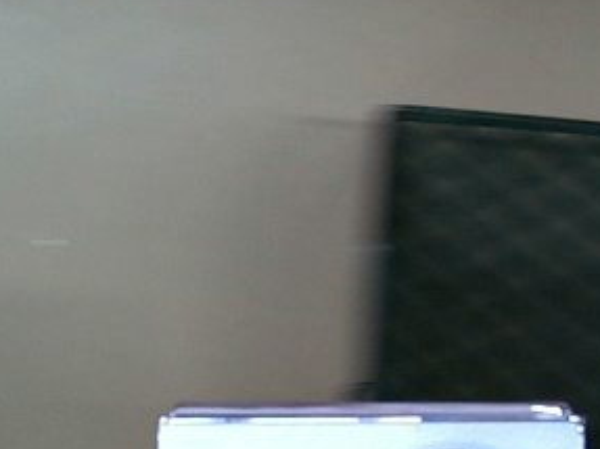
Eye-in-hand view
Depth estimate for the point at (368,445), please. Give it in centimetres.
That's 14.4 cm.

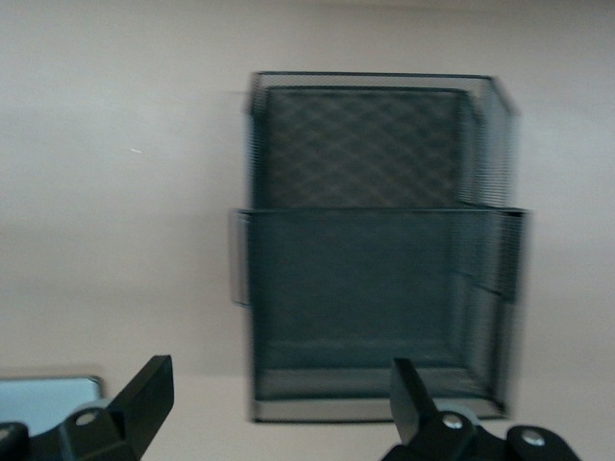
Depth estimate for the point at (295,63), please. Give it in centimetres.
That's 43.9 cm.

